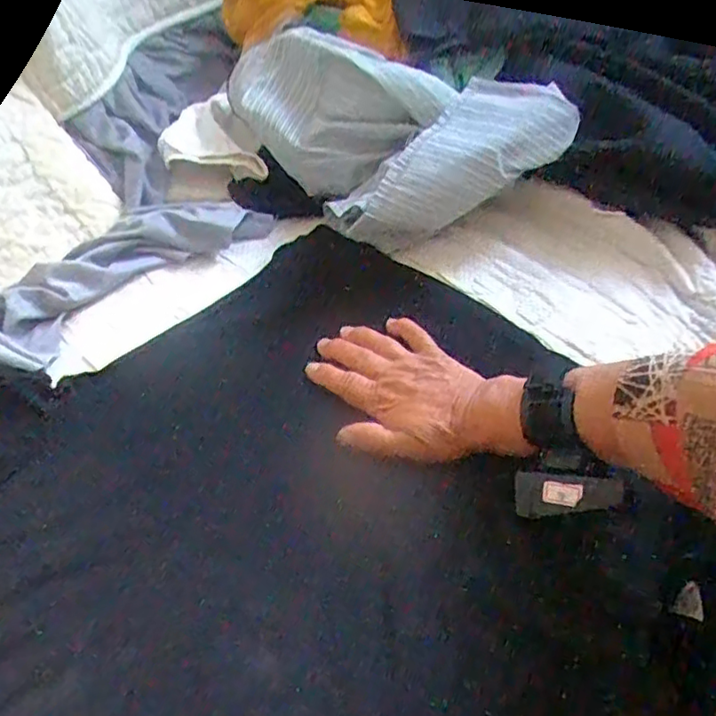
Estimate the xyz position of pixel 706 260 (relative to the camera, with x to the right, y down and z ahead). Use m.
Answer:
(0.288, -0.080, 0.508)

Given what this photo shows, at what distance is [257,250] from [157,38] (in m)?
0.366

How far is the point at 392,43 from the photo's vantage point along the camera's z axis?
0.680 m

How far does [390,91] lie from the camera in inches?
22.28

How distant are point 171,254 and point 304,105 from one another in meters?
0.202

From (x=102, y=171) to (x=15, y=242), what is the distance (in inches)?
4.53

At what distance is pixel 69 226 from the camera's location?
1.982 ft

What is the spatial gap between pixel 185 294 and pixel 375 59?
0.286 metres

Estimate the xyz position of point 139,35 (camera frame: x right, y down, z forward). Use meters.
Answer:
(-0.257, -0.380, 0.724)

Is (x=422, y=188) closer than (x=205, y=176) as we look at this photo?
Yes

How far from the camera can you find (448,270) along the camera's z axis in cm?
55.2

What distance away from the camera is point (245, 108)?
0.621 m

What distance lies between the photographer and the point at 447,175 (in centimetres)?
51.6

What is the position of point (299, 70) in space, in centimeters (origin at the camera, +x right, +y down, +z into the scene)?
(-5.7, -28.1, 60.1)

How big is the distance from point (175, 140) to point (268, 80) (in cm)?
12.6

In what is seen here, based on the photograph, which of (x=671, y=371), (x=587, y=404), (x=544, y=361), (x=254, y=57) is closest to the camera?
(x=671, y=371)

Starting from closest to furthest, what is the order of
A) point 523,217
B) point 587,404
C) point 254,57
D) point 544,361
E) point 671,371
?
point 671,371
point 587,404
point 544,361
point 523,217
point 254,57

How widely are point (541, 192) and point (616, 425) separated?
0.940ft

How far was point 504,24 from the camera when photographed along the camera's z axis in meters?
0.499

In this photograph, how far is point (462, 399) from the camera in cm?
44.7

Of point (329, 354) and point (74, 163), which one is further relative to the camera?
point (74, 163)

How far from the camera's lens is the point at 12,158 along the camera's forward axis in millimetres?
609

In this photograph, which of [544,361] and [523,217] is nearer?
[544,361]
